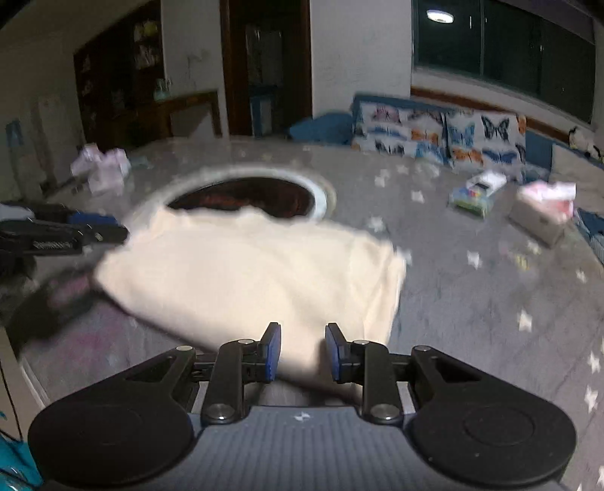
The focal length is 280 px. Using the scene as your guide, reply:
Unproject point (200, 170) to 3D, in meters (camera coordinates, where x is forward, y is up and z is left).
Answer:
(0.526, 0.183, 0.204)

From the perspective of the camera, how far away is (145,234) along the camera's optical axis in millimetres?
292

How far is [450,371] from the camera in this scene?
0.236 feet

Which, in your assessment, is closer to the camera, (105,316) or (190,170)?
(105,316)

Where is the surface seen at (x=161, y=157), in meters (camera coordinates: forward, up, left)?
(0.655, 0.279, 0.376)

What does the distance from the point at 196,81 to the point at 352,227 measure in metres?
2.836

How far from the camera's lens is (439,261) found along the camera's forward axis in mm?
275

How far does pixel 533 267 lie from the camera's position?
26.0 centimetres

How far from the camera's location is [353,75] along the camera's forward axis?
1.807 metres

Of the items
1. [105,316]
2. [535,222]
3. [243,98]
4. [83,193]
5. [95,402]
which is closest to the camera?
[95,402]

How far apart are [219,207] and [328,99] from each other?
2.044 metres

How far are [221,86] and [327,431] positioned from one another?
2.872 meters

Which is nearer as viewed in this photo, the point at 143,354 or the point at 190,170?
the point at 143,354

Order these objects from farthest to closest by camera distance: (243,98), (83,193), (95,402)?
(243,98) > (83,193) > (95,402)

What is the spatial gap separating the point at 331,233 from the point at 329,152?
371 millimetres

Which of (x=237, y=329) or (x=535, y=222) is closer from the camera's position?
(x=237, y=329)

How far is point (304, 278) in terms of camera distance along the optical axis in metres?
0.224

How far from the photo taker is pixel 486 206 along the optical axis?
347 millimetres

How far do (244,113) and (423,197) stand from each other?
2665 millimetres

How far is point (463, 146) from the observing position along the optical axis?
1.540m

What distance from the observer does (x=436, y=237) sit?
0.313 meters

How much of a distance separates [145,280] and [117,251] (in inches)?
2.76

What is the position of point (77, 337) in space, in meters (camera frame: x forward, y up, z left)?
(0.198, -0.072, 0.214)
